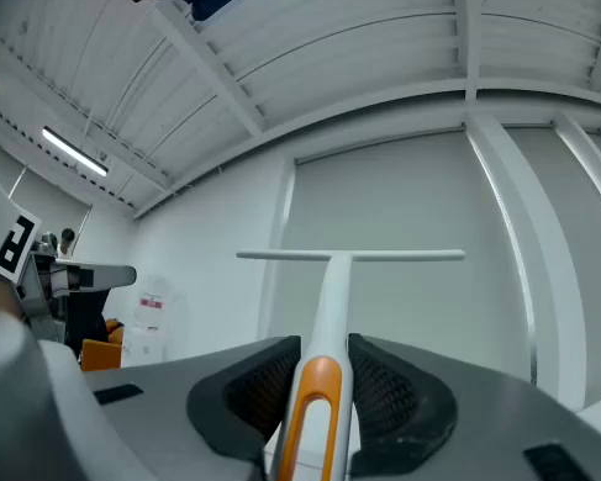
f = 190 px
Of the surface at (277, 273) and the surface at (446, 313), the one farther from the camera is the surface at (277, 273).
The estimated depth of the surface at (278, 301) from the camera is 4.0 ft.
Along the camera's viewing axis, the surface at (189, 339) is 4.1 ft out.
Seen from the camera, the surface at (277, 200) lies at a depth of 4.6 ft.
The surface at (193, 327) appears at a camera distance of 4.2 ft.
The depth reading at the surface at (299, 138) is 5.3 ft.
